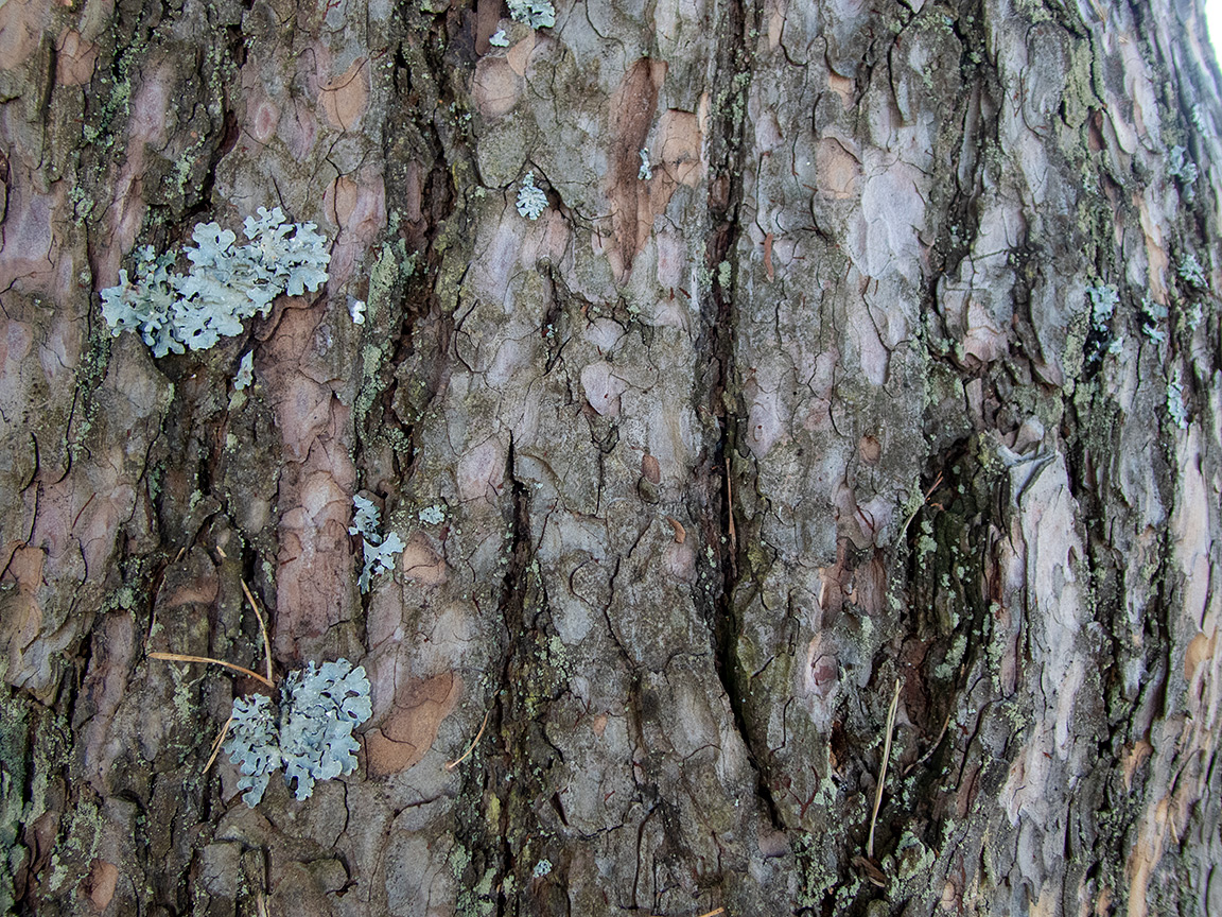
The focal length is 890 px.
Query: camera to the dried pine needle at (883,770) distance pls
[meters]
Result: Around 0.238 m
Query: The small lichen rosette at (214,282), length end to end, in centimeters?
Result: Around 6.1 cm
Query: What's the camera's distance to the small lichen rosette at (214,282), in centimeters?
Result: Around 23.5 cm
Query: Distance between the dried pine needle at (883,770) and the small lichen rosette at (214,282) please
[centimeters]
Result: Around 22.0 cm
